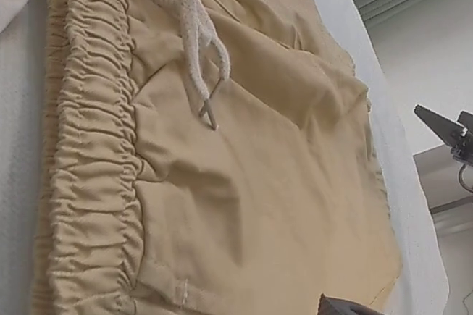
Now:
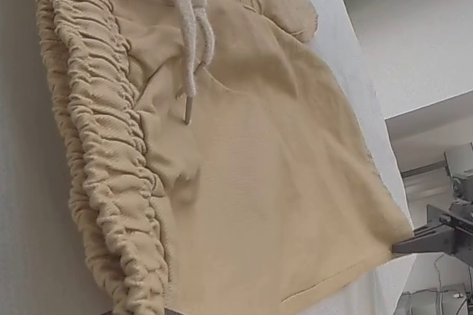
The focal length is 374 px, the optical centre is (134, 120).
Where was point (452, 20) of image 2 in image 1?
out of view
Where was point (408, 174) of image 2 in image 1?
[436, 210]
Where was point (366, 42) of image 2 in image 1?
[390, 76]
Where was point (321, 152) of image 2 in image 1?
[363, 210]
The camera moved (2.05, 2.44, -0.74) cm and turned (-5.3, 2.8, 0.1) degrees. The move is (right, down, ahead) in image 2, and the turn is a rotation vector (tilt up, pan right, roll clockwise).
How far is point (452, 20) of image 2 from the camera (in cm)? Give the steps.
Same point in image 1: out of view, so can't triangulate
Estimated depth ~ 151.8 cm
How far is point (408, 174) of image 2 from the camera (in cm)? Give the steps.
Same point in image 1: (436, 210)
Lens distortion: too large to triangulate
Estimated depth ~ 201.8 cm
